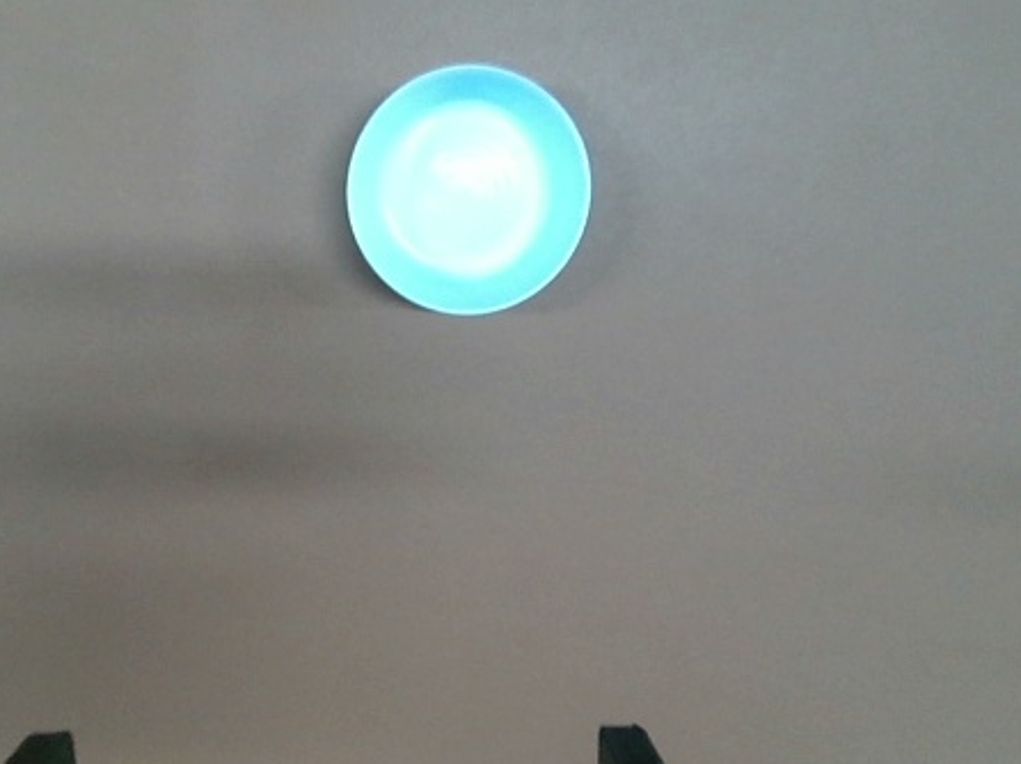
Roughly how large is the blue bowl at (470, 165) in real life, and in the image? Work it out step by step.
Physical size: about 12.2 cm
Opposite edges: (381, 277), (555, 103)
Size in the image = sqrt((555 - 381)^2 + (277 - 103)^2) = 246 px
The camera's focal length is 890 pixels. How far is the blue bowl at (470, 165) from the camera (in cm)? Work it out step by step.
Distance from the camera = focal length * physical size / size in the image = 890 * 12.2 / 246 = 44.1 cm
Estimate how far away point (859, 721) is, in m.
0.551
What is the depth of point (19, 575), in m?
0.534
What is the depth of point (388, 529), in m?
0.522
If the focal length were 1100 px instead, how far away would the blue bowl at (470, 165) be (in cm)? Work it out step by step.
Distance from the camera = focal length * physical size / size in the image = 1100 * 12.2 / 246 = 54.6 cm
